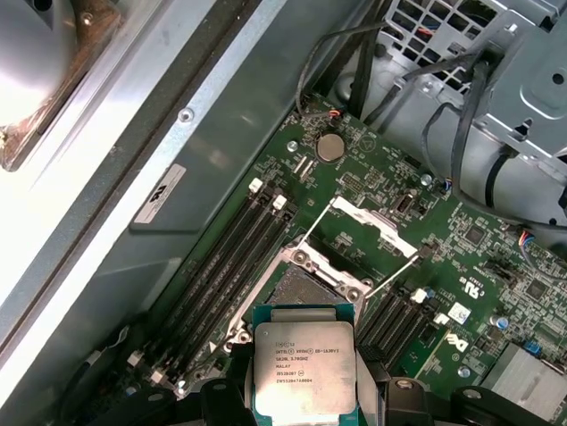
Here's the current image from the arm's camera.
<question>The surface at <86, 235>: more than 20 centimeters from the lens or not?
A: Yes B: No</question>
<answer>B: No</answer>
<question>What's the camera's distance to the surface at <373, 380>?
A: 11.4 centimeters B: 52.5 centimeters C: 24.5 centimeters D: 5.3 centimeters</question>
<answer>A: 11.4 centimeters</answer>
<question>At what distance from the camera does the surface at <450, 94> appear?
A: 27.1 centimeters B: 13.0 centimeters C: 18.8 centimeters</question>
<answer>A: 27.1 centimeters</answer>
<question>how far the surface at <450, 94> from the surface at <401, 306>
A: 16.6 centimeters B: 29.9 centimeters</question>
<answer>A: 16.6 centimeters</answer>
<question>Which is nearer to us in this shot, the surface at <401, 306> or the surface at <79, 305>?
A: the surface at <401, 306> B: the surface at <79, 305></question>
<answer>B: the surface at <79, 305></answer>
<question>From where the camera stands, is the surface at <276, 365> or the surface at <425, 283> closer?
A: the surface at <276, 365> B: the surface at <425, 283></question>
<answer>A: the surface at <276, 365></answer>
